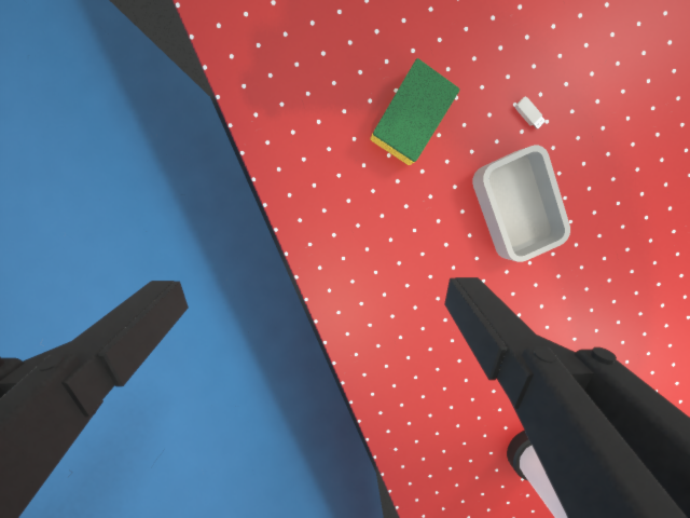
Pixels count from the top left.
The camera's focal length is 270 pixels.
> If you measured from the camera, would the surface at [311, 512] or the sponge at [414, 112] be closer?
the sponge at [414, 112]
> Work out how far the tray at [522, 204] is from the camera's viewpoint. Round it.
approx. 39 centimeters
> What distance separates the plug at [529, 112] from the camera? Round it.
approx. 37 centimeters
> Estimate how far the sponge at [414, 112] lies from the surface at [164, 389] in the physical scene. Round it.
approx. 45 centimeters
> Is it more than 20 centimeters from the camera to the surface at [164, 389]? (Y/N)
Y
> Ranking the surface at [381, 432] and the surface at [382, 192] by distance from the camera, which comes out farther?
the surface at [381, 432]
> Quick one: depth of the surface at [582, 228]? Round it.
approx. 41 centimeters
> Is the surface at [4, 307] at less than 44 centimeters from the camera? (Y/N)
Y
